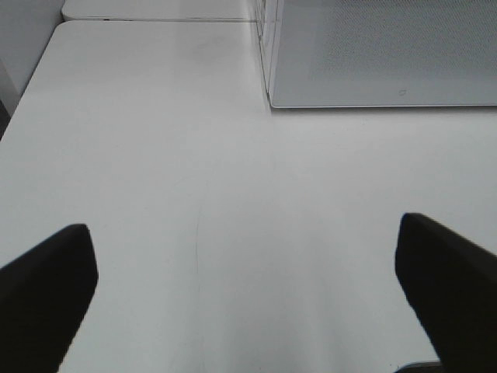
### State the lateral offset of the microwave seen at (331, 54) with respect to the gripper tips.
4.2 inches right

